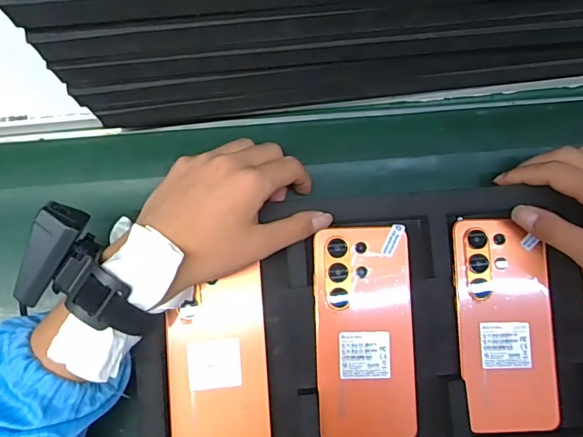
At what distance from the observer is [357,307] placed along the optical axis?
0.377 m

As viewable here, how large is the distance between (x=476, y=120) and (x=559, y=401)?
246 millimetres

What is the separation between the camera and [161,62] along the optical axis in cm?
31.3

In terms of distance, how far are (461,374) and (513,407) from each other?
0.047 meters

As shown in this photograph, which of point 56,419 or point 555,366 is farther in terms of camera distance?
point 555,366

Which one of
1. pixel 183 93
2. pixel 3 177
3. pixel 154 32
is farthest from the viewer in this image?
pixel 3 177

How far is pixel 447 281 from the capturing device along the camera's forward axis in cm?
38.1

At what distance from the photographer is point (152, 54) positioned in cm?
30.3

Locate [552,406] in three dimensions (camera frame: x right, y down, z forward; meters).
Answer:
(0.208, 0.150, 0.371)

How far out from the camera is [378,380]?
0.370m

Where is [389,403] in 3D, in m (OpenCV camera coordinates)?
(0.078, 0.147, 0.368)

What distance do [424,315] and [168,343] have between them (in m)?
0.208

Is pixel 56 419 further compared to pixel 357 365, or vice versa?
pixel 357 365

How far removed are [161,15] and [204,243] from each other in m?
0.142

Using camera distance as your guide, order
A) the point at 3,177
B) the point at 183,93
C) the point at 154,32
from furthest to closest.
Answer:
the point at 3,177, the point at 183,93, the point at 154,32

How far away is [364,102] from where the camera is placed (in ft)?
1.446

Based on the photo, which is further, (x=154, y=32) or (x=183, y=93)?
(x=183, y=93)

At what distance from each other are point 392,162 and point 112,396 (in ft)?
0.963

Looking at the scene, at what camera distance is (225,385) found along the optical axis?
36.5cm

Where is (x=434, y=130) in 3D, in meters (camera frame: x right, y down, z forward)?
(0.127, -0.078, 0.422)

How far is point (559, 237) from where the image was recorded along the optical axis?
0.355 meters

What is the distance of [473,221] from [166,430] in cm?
29.9

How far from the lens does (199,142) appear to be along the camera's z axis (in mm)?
414
